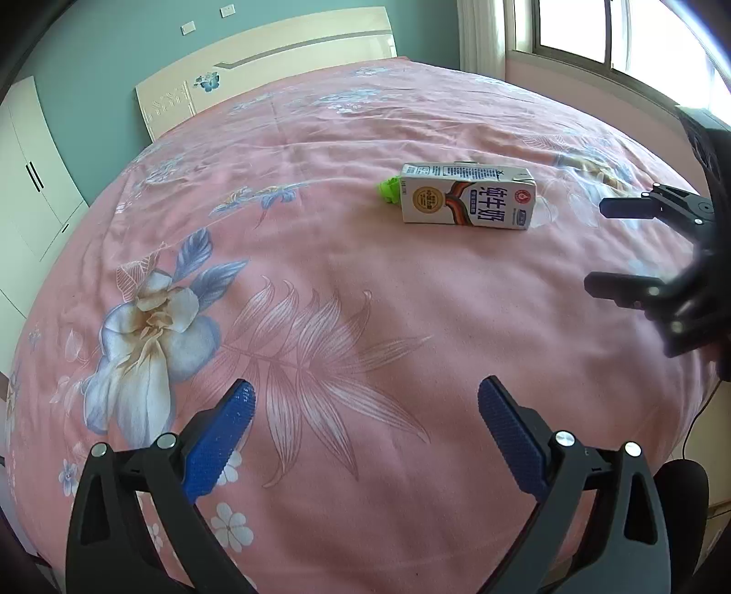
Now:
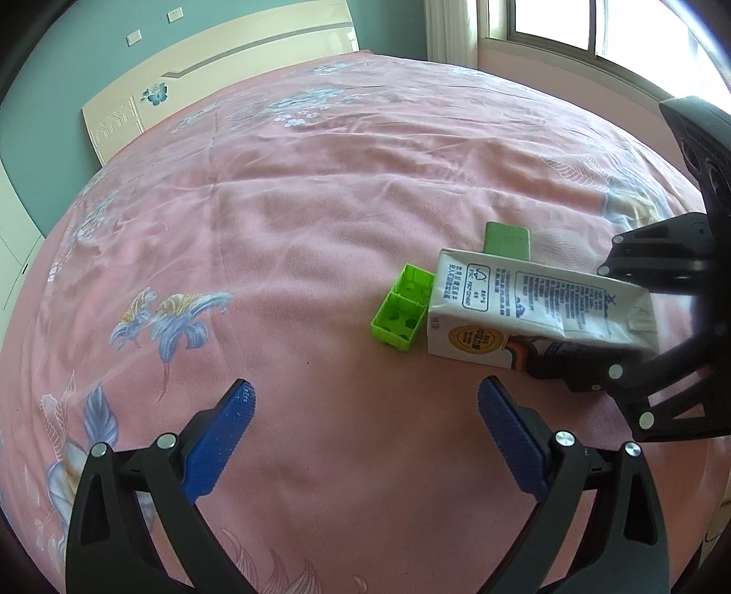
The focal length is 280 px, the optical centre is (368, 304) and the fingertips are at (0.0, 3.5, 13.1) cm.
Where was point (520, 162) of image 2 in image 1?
[497, 136]
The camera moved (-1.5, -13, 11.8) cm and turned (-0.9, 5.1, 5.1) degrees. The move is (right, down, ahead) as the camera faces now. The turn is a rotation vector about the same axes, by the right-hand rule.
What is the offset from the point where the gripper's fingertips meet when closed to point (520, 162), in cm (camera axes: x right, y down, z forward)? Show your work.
In image 1: (497, 136)
Lens distortion: too large to triangulate
Depth ≈ 23.6 cm
Right of the camera ≈ 16.0 cm
Down from the camera ≈ -14.9 cm
From the fingertips = (right, down, depth) - fingertips = (16.0, -14.9, 23.6) - (0.0, 3.5, 13.1) = (16.0, -18.4, 10.5) cm
Would closing now pinch that exact spot? no
